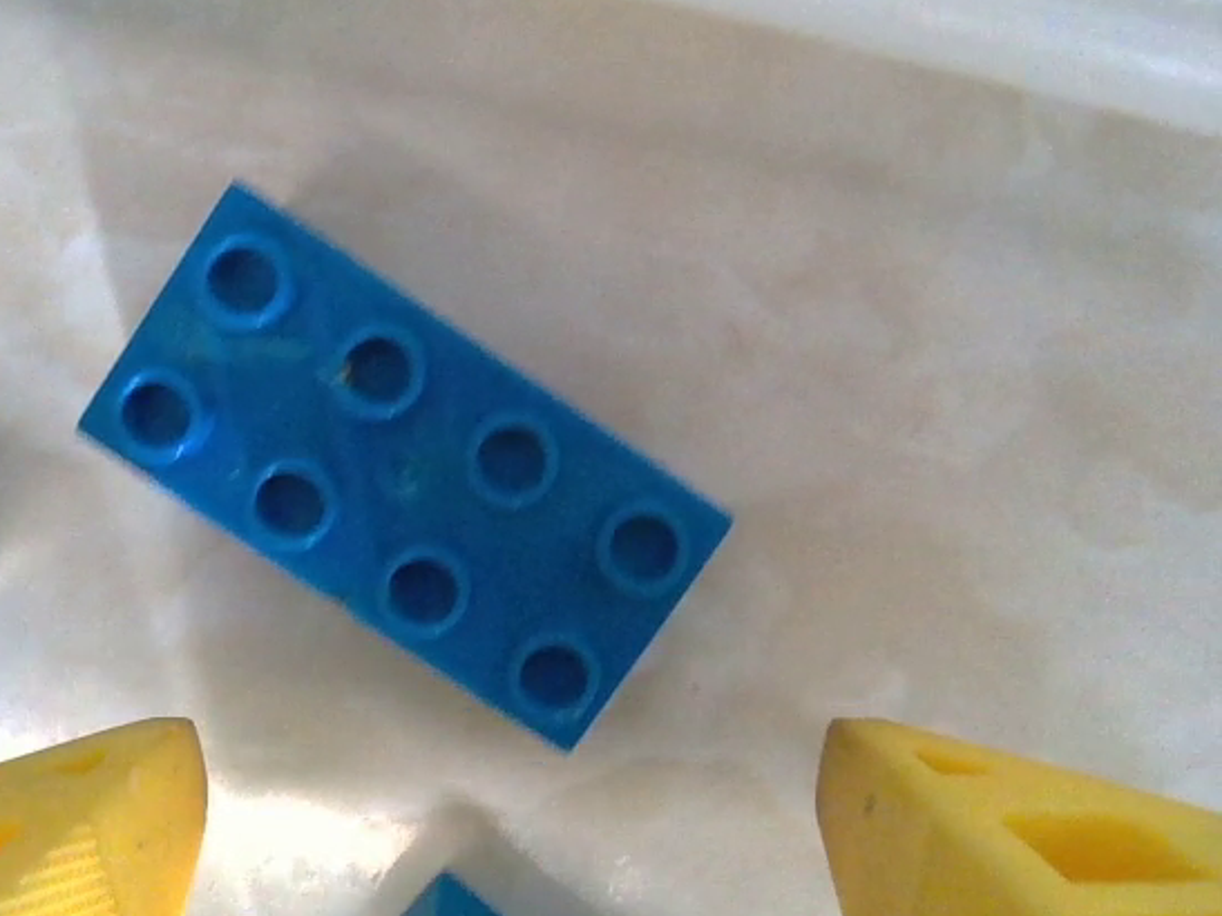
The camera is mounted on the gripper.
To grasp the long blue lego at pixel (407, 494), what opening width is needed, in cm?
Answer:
3.0cm.
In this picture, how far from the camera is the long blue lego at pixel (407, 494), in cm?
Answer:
9.0cm.
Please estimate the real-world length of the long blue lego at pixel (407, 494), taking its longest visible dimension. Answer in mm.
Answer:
62mm.
